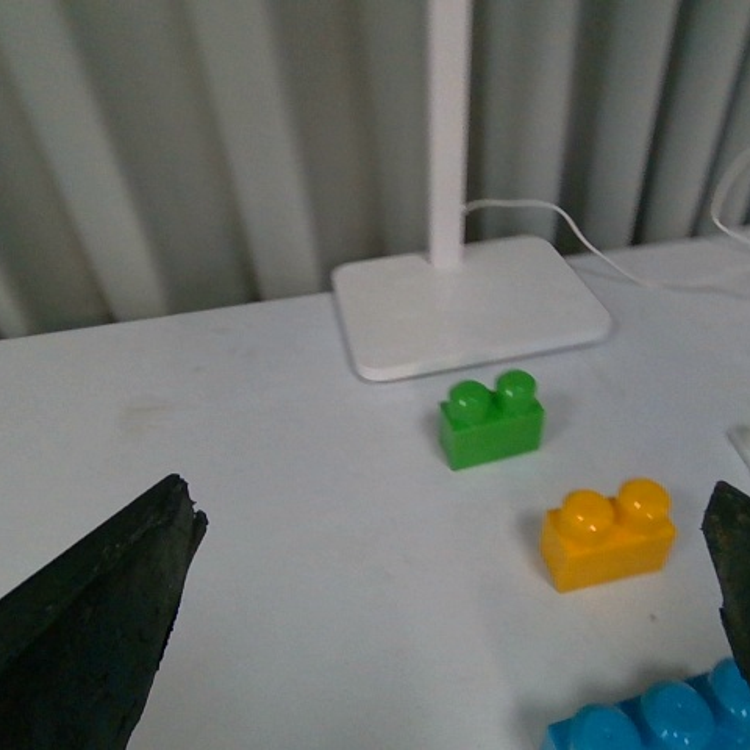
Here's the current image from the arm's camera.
### what's the side-to-side gap from the fingers to the yellow block at column 610, row 533
right by 4.3 inches

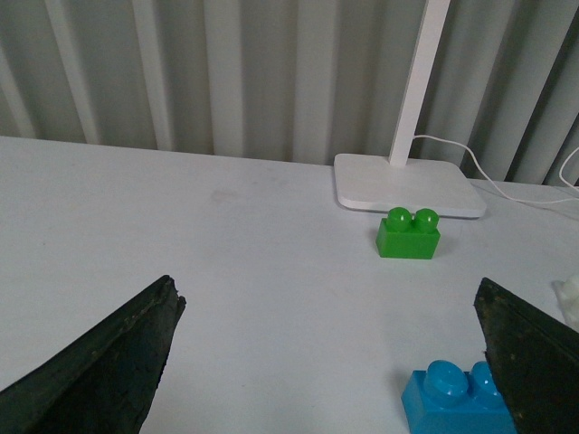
### what's the side-to-side gap from the fingers to the blue brick at column 458, row 401
right by 4.1 inches

